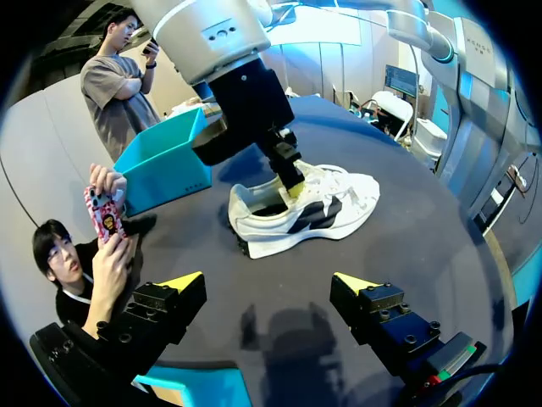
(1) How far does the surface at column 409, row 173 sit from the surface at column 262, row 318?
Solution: roughly 50.7 centimetres
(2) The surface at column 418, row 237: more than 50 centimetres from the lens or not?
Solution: nope
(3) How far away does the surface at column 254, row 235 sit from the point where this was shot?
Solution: About 26.4 centimetres from the camera.
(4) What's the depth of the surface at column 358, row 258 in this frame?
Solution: I'd say 27.1 centimetres.
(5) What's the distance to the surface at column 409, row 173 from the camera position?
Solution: Its depth is about 38.6 centimetres.
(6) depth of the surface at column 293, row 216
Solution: That's 25.0 centimetres.
